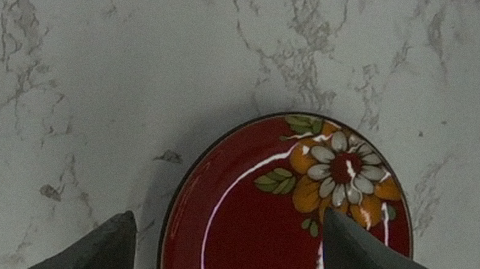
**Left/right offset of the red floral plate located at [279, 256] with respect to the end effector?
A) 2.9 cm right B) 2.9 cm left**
A

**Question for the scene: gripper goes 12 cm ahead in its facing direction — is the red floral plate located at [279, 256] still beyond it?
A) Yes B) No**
B

